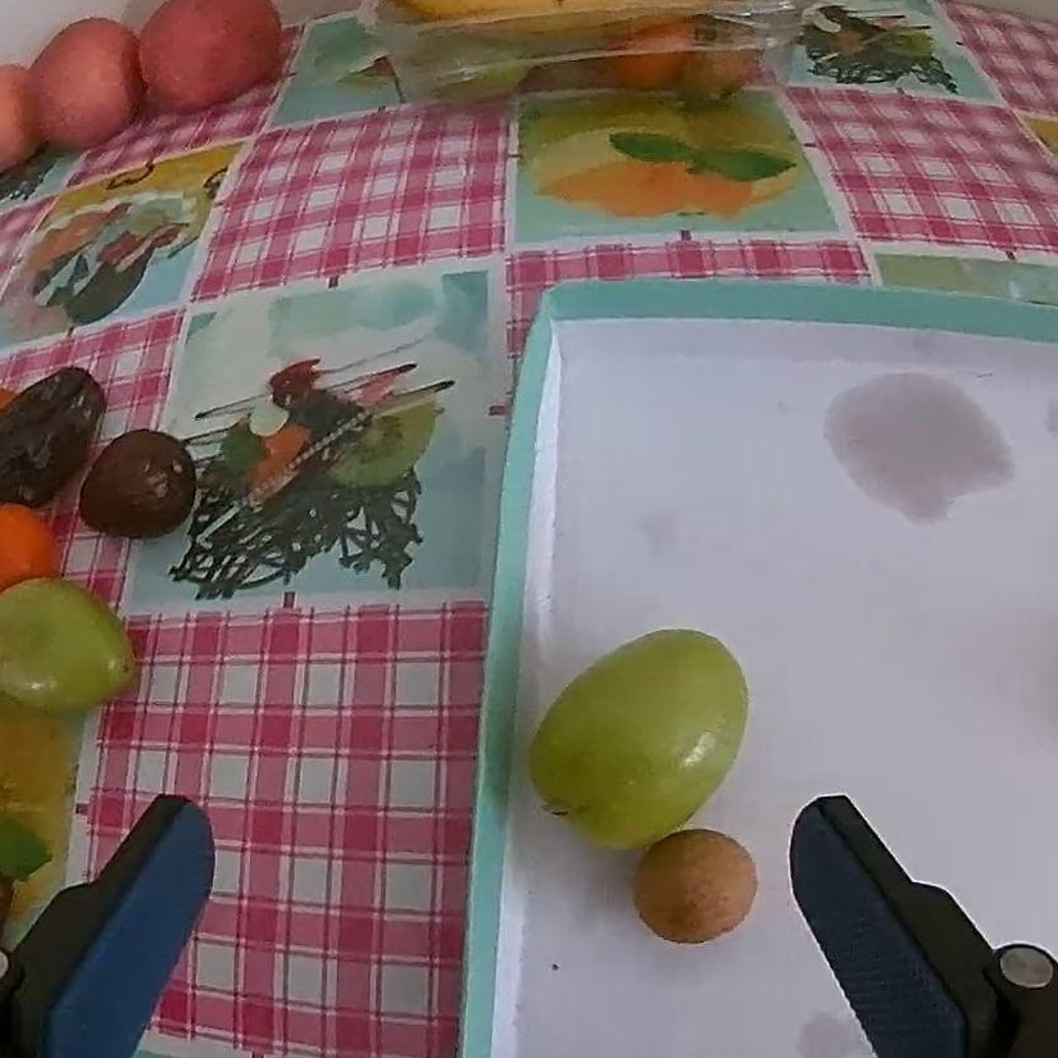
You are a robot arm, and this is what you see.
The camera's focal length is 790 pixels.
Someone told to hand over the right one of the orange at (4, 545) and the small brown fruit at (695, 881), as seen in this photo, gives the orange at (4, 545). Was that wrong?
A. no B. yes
B

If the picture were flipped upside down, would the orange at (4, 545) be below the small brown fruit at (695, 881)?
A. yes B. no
A

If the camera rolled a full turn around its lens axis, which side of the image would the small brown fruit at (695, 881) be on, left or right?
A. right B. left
A

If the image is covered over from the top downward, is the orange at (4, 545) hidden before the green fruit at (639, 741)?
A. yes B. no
A

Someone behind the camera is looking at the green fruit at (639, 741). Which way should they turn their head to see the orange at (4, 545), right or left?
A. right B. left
B

